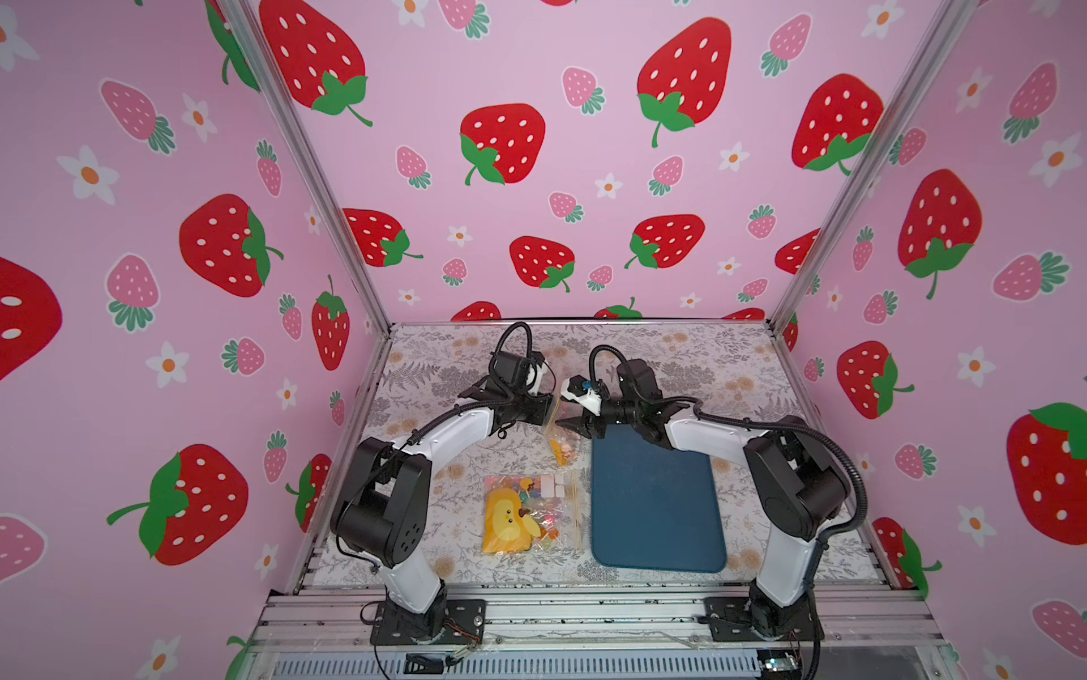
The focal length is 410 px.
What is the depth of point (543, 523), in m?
0.857
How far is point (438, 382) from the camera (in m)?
1.115
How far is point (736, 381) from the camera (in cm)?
111.5
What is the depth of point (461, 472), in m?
0.946
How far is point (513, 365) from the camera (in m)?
0.733
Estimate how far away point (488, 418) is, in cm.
64.6
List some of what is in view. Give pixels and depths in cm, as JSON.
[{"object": "aluminium base rail frame", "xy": [680, 623], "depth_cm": 76.5}]
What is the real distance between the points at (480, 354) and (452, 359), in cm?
8.1
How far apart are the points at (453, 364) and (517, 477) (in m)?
0.394
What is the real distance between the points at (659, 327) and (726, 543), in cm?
62.4
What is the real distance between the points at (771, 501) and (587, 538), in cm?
43.9
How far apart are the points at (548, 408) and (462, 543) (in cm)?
33.3
